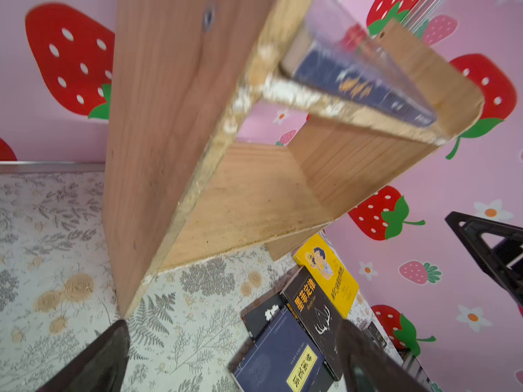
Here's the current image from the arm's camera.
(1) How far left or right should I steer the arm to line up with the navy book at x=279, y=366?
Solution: It's 8.9cm to the right.
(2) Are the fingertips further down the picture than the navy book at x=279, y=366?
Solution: No.
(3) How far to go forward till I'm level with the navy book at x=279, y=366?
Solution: 19.4cm forward.
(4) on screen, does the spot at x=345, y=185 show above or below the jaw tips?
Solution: In the photo, the spot at x=345, y=185 is above the jaw tips.
